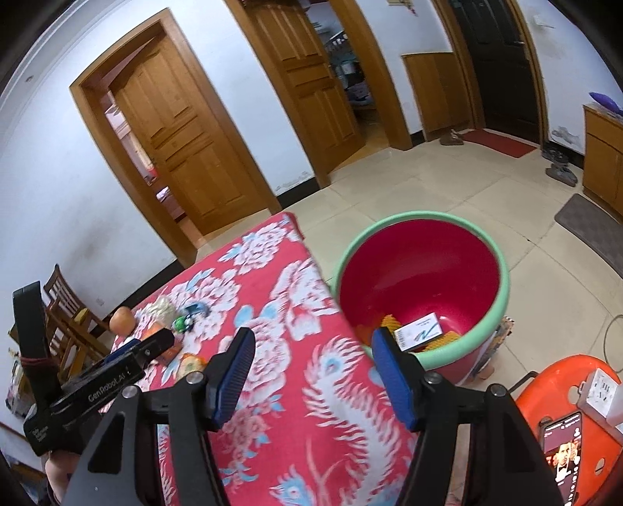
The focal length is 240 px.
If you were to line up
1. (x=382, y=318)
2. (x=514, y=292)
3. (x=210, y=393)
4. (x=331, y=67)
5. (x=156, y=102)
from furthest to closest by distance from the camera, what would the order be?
1. (x=331, y=67)
2. (x=156, y=102)
3. (x=514, y=292)
4. (x=382, y=318)
5. (x=210, y=393)

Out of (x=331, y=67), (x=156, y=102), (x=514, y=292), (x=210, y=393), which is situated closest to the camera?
(x=210, y=393)

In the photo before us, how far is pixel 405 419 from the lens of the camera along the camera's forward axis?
0.215ft

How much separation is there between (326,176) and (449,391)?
1.952m

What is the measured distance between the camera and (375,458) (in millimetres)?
138

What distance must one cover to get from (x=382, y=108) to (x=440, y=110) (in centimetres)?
59.5

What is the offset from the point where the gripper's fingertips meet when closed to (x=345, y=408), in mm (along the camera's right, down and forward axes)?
(27, 82, 51)

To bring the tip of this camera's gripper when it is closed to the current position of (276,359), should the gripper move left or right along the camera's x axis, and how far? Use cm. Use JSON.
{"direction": "left", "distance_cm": 4.0}

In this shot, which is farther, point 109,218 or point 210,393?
point 109,218

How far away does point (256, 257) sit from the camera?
0.417 m

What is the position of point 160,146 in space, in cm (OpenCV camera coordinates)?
(-133.6, -109.3, 158.0)

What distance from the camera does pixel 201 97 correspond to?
1.324 meters

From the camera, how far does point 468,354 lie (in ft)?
0.606

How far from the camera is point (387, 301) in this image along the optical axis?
1.455 ft

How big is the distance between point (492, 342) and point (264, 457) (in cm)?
46.0

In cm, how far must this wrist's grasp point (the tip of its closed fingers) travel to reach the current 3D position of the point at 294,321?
15.0

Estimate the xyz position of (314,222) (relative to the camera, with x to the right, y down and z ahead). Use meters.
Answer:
(0.017, -0.316, 1.543)

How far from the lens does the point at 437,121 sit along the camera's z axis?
5.682 ft

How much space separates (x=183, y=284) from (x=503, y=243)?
119.2cm

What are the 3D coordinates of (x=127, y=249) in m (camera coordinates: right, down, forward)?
(-1.580, -0.184, 1.589)

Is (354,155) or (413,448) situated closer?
(413,448)

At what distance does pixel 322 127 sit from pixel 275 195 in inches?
31.91

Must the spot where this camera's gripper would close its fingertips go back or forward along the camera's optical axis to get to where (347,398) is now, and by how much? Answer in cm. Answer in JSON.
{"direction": "forward", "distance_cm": 5.7}

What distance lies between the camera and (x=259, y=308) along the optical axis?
1.038ft

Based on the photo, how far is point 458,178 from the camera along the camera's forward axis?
1274mm

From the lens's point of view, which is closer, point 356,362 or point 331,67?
point 356,362

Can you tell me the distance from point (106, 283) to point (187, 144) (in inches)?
59.00
